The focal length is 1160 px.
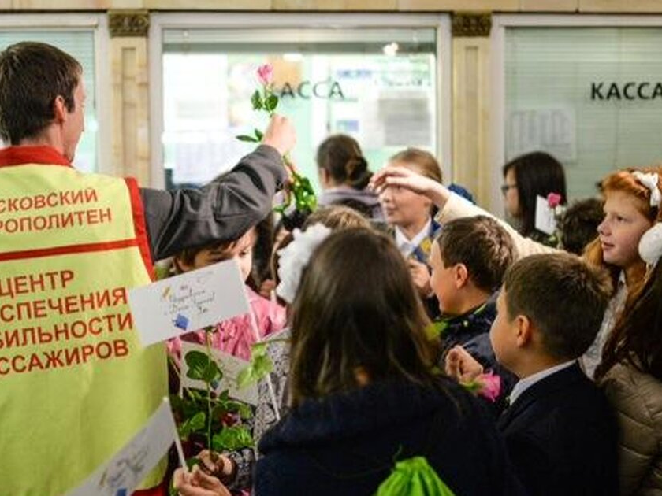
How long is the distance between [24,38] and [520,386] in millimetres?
4448

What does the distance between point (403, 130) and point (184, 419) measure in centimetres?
436

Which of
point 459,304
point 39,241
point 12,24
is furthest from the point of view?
point 12,24

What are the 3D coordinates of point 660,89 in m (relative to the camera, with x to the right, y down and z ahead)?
(1.98, -0.96, 7.03)

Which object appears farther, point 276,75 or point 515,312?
point 276,75

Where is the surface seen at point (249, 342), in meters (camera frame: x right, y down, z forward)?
(-0.22, 0.26, 3.17)

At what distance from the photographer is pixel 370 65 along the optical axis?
22.3ft

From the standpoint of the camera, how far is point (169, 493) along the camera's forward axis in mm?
2788

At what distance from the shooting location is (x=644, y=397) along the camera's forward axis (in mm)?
2611

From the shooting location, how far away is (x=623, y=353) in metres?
2.73

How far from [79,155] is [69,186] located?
4.05 m

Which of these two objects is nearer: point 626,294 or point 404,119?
point 626,294

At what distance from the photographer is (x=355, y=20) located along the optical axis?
653 centimetres

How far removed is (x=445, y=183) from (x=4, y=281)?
4.46 metres

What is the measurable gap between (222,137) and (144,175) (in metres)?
0.66

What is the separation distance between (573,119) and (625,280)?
10.8 feet

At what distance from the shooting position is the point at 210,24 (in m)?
6.42

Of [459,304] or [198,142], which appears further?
[198,142]

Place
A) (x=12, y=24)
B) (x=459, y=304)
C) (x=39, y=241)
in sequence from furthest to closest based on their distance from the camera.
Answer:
(x=12, y=24), (x=459, y=304), (x=39, y=241)

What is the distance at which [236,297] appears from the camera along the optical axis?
246 centimetres

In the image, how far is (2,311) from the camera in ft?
8.11

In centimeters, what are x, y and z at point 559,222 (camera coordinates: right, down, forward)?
(95, -11, 485)

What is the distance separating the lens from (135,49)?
6296 millimetres
